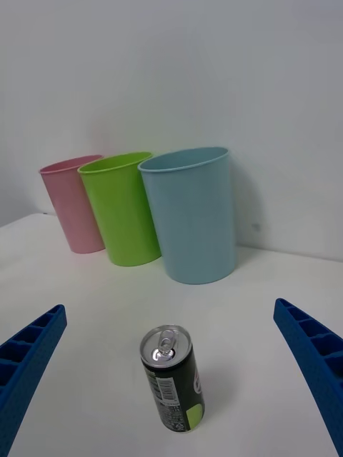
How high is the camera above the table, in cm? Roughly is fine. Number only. 31
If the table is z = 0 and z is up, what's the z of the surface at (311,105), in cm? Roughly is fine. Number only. 27
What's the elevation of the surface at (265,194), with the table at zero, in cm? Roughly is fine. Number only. 12
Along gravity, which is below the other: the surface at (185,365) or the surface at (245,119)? surface at (185,365)
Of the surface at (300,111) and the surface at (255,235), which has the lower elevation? surface at (255,235)
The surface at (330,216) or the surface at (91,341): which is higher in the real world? surface at (330,216)
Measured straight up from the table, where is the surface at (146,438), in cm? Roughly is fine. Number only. 0
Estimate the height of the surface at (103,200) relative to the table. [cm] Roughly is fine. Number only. 16
